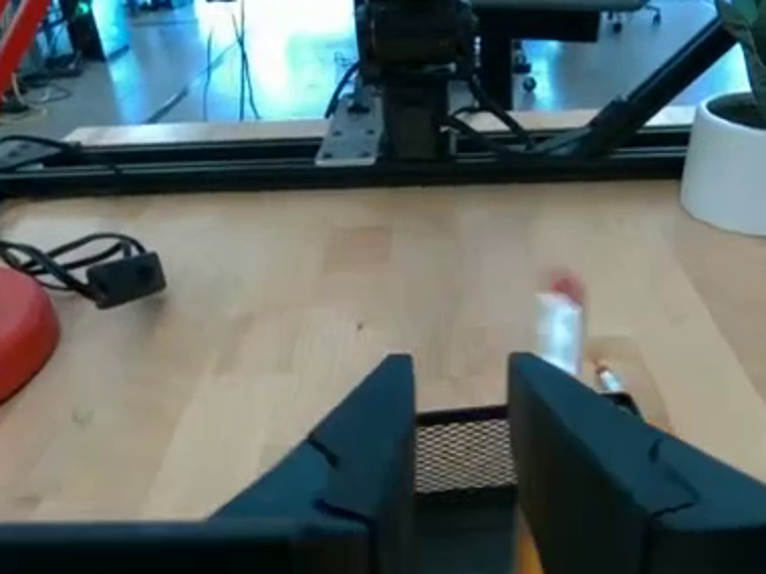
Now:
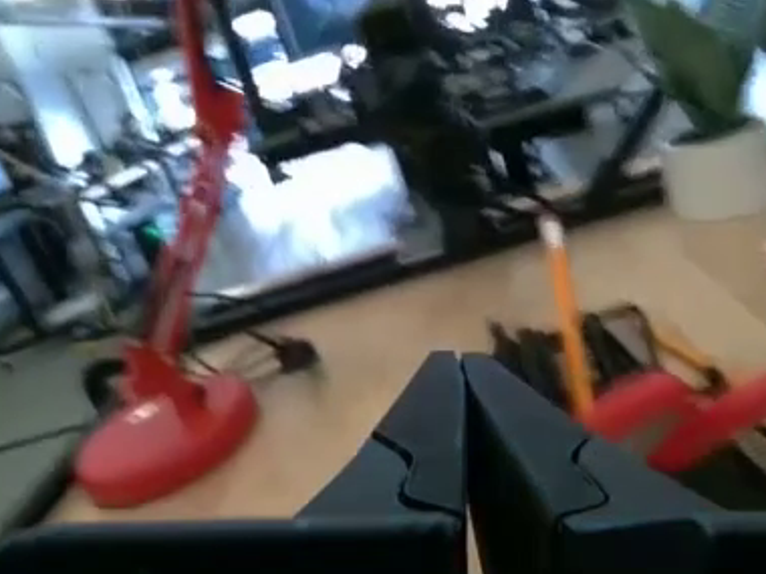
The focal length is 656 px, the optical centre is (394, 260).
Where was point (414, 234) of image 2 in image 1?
[345, 126]
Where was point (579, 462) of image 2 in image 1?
on the gripper
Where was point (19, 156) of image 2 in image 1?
out of view
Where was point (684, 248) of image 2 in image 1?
[687, 262]
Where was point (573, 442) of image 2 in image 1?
on the gripper
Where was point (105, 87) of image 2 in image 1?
out of view
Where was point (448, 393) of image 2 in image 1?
on the gripper
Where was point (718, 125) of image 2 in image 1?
out of view
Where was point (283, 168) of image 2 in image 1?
out of view
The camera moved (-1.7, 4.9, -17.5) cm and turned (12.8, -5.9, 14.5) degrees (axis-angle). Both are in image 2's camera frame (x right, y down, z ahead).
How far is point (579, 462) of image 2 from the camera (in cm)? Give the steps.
In image 1: it moves with the camera, so can't triangulate
Depth ≈ 6.7 cm
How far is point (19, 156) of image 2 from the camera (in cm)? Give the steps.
In image 1: out of view, so can't triangulate
Depth ≈ 438.7 cm
